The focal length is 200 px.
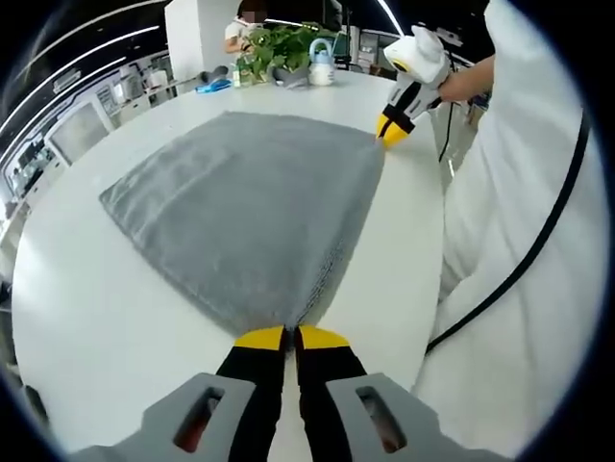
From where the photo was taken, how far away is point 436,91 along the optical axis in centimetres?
18.2

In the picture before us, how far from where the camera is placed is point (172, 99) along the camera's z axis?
741 millimetres

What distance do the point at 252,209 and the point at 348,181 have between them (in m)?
0.110

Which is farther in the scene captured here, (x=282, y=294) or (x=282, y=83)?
(x=282, y=83)

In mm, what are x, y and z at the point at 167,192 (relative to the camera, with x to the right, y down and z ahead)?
(-157, -50, 204)

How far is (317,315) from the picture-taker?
130 mm

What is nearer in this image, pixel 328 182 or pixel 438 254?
pixel 438 254

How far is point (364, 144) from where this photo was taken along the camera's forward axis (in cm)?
28.1

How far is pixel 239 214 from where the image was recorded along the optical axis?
0.182 meters

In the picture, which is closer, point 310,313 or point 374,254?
point 310,313

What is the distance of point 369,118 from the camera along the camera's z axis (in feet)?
1.246

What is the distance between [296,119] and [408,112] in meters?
0.201

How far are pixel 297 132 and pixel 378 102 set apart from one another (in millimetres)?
407

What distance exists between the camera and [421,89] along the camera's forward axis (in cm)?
19.7

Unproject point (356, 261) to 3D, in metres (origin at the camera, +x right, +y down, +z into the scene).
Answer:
(0.045, 0.022, 0.157)

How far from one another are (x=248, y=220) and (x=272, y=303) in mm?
80

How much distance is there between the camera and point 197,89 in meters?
0.709

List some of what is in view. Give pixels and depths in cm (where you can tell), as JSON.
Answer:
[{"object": "potted plant", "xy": [279, 48]}, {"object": "white round table", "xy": [86, 318]}, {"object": "grey towel", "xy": [250, 197], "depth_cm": 19.6}]
